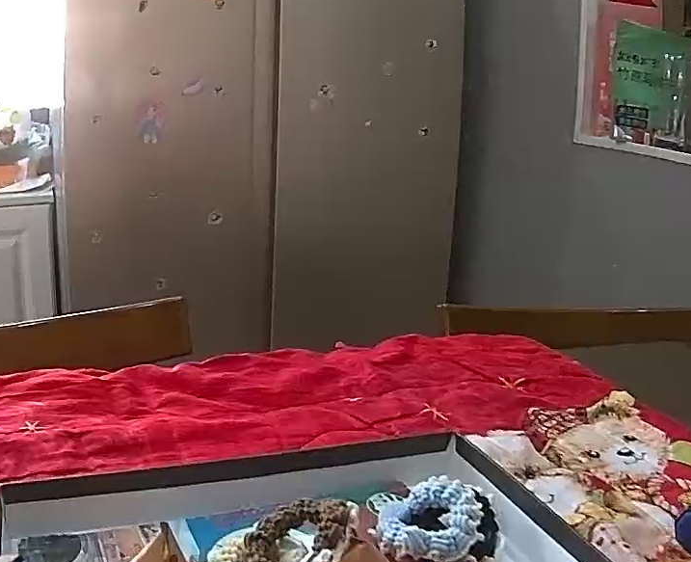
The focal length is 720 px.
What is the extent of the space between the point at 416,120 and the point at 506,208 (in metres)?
0.290

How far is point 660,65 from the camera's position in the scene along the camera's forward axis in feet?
4.176

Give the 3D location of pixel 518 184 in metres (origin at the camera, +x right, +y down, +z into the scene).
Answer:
(0.400, -0.229, 1.623)

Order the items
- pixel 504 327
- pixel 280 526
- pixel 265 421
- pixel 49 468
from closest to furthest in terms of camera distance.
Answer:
pixel 280 526
pixel 49 468
pixel 265 421
pixel 504 327

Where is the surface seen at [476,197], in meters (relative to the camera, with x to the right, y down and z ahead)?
(0.325, -0.211, 1.751)

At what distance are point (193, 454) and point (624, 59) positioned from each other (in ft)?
3.877

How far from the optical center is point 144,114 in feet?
4.574

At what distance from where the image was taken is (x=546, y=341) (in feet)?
3.214

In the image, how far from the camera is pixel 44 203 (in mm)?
1682

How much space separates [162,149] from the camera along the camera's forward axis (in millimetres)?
1426

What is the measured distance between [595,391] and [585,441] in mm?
118

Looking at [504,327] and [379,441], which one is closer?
[379,441]

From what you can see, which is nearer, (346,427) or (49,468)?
(49,468)

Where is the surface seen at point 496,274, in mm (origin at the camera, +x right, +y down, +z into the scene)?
(363, -22, 1703)

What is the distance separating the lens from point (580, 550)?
383mm

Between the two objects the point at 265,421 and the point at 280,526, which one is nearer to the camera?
the point at 280,526

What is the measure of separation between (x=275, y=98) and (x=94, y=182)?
41.7 centimetres

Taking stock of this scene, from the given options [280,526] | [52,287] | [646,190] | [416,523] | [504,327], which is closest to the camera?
[280,526]

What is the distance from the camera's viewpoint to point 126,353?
0.817 m

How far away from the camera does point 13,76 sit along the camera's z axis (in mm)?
1952

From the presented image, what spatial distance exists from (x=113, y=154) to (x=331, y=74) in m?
0.500

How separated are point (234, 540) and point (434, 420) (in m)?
0.262

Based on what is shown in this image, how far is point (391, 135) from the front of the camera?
5.355 ft
